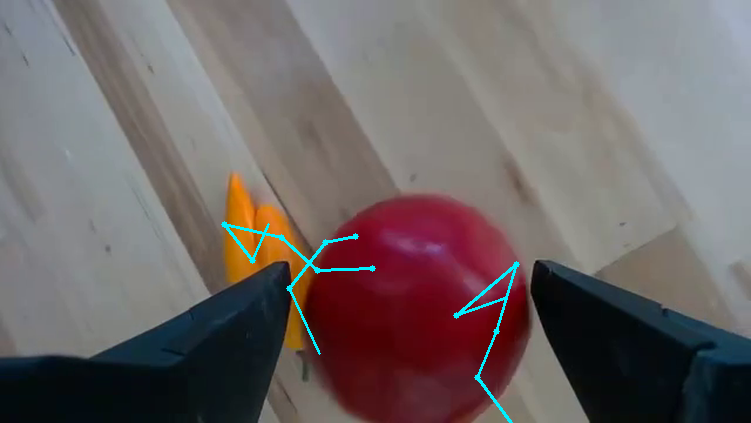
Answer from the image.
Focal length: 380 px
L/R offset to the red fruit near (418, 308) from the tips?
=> Left 0.2 centimetres.
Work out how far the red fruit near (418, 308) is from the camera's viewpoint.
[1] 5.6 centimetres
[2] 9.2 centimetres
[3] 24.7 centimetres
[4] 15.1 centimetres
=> 2
